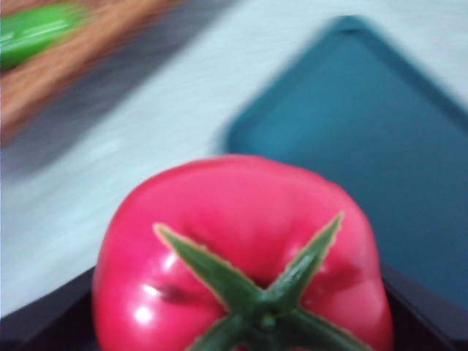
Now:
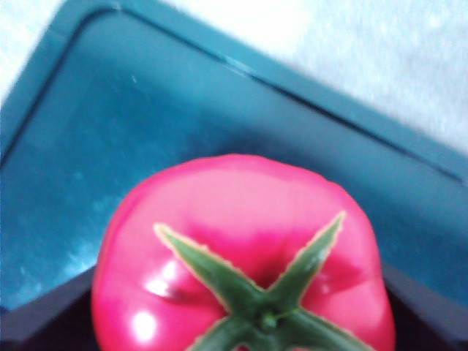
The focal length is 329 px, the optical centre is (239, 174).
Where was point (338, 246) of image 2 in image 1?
moved
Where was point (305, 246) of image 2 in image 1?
moved
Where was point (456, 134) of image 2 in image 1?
out of view
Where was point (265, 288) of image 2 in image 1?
moved
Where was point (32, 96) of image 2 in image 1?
[305, 62]
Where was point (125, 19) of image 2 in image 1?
[358, 38]
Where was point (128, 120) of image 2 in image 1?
[350, 88]
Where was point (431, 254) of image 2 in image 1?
out of view
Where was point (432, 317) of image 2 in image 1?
on the gripper
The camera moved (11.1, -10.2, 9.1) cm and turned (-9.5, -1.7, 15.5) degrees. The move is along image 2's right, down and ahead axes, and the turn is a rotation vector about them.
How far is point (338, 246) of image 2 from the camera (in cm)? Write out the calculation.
Match in image 1: it moved, so can't triangulate
Depth ≈ 7.7 cm
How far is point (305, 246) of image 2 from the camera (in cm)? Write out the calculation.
Match in image 1: it moved, so can't triangulate
Depth ≈ 7.5 cm
